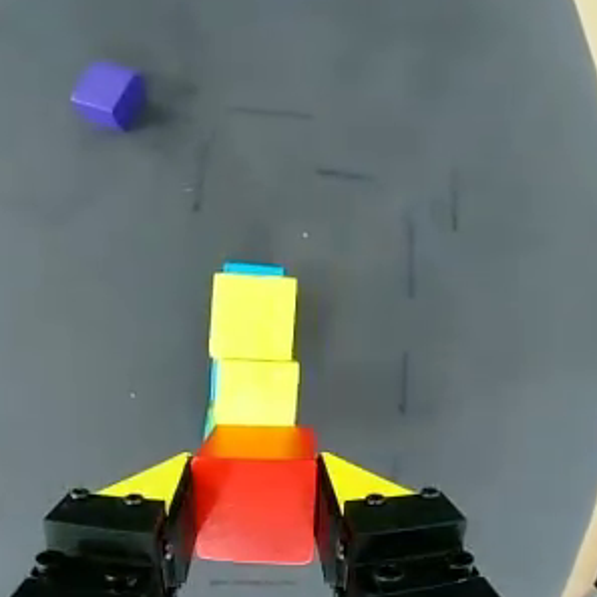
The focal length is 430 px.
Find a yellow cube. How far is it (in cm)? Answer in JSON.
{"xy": [254, 308], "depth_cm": 15.3}
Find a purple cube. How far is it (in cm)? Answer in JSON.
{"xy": [107, 97], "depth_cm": 20.7}
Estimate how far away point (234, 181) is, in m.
0.243
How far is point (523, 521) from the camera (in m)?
0.257
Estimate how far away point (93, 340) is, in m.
0.234
